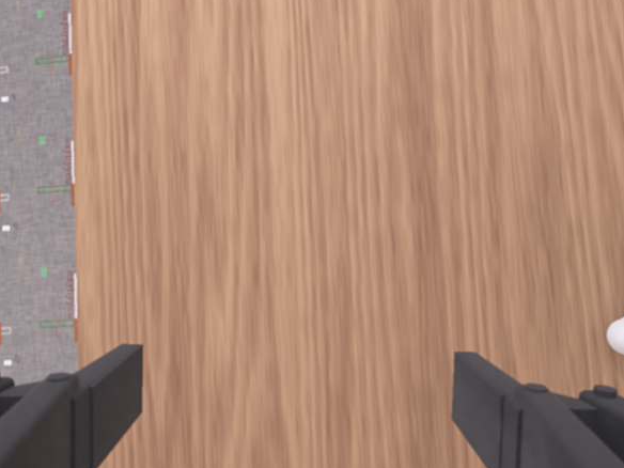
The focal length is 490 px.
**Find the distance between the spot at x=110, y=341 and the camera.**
Approximately 487 mm.

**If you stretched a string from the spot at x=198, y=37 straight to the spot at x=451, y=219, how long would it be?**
Approximately 309 mm.

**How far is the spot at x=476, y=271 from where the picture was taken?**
Approximately 453 mm.

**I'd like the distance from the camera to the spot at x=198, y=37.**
Approximately 498 mm.

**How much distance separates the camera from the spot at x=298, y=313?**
Approximately 468 mm.

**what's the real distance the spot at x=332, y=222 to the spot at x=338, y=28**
Approximately 191 mm.

